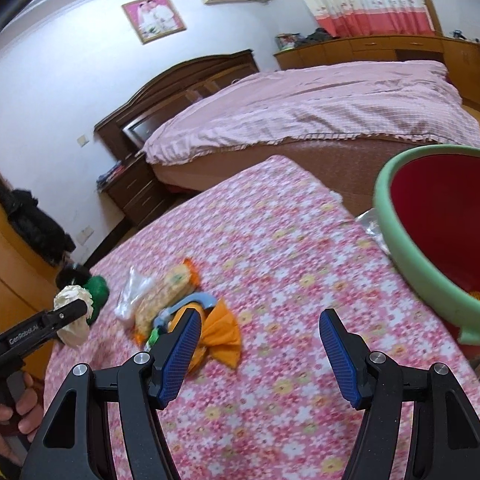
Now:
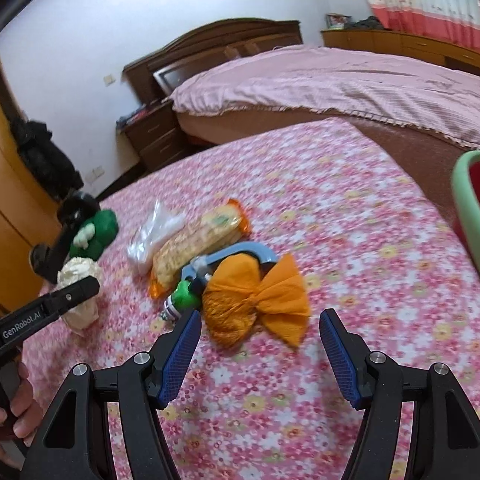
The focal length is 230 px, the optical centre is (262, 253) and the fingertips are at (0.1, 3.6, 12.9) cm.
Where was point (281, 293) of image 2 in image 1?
[217, 329]
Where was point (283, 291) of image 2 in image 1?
[218, 328]
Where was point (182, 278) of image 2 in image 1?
[155, 327]
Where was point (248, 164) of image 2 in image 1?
[201, 220]
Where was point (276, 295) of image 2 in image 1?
[214, 331]
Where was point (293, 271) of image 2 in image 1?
[225, 312]
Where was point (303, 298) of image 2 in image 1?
[233, 331]
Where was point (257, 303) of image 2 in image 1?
[203, 339]
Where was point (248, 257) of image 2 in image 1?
[196, 305]
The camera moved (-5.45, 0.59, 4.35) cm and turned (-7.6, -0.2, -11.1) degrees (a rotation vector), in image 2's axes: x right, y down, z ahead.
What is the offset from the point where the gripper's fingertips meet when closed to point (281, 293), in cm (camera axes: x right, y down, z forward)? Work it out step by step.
Match in image 1: (217, 329)
Lens distortion: small
Corrected for the turn = (217, 329) rotated by (7.6, 0.2, 11.1) degrees = (209, 287)
Shift in x = 209 - 281 = -72 px
Pixels from centre = 209 - 262 = -53 px
Depth = (focal length * move right - pixels from centre * move ahead) / shift = (230 * (-5.45) - (-53) * 4.35) / (-72) = (-1253.5 - (-230.55)) / (-72) = -1022.95 / (-72) = 14.2 cm
Right of the camera = (x - centre x) * depth / focal length = (281 - 262) * 14.2 / 230 = 1.2 cm
Down from the camera = (y - centre y) * depth / focal length = (293 - 253) * 14.2 / 230 = 2.5 cm
From the fingertips = (right, down, depth) - fingertips = (1.2, 2.5, 14.2) - (0.1, 3.6, 12.9) = (1.1, -1.1, 1.3) cm
Between the fingers? no
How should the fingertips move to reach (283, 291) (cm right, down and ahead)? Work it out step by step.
Match in image 1: (218, 328)
Lens distortion: small
Corrected for the turn = (218, 328) rotated by (7.6, 0.2, 11.1) degrees = (210, 286)
Shift in x = 210 - 283 = -73 px
Pixels from centre = 210 - 262 = -52 px
Depth = (focal length * move right - pixels from centre * move ahead) / shift = (230 * (-5.45) - (-52) * 4.35) / (-73) = (-1253.5 - (-226.2)) / (-73) = -1027.3 / (-73) = 14.1 cm
Right of the camera = (x - centre x) * depth / focal length = (283 - 262) * 14.1 / 230 = 1.3 cm
Down from the camera = (y - centre y) * depth / focal length = (291 - 253) * 14.1 / 230 = 2.3 cm
From the fingertips = (right, down, depth) - fingertips = (1.3, 2.3, 14.1) - (0.1, 3.6, 12.9) = (1.2, -1.3, 1.2) cm
Between the fingers? maybe
